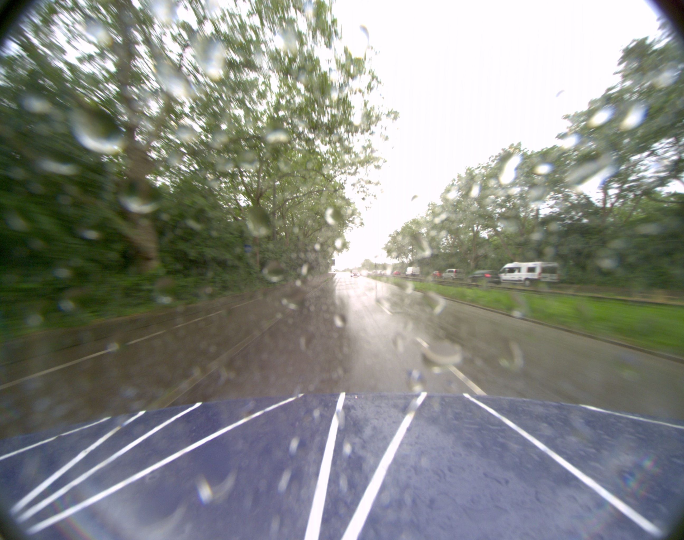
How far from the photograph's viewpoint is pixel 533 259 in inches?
1184

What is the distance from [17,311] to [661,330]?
1305cm

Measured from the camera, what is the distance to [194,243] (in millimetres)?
9895

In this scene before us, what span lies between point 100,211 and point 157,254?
2.79m

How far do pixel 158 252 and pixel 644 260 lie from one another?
1387 inches

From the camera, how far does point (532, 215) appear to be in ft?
122

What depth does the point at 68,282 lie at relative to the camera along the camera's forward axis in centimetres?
609

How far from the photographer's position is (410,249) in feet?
256

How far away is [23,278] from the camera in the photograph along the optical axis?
18.2ft

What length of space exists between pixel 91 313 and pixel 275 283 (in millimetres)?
15356

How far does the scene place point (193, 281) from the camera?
9.91m

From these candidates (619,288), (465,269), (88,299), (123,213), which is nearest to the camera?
(88,299)

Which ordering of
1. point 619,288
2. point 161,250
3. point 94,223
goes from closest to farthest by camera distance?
point 94,223 → point 161,250 → point 619,288

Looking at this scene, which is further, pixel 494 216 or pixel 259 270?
pixel 494 216

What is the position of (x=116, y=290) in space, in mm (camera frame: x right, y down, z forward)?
(-6912, 533, 7312)

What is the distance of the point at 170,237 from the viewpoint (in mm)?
9678

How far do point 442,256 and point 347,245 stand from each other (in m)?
29.0

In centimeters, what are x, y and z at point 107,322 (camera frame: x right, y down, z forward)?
(-671, 141, 681)

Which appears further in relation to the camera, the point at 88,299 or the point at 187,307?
the point at 187,307

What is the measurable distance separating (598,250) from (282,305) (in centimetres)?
2984

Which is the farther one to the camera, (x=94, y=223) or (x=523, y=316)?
(x=523, y=316)

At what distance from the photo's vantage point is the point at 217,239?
38.8 feet

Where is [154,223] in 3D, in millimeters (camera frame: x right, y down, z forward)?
(-6882, -1774, 8741)
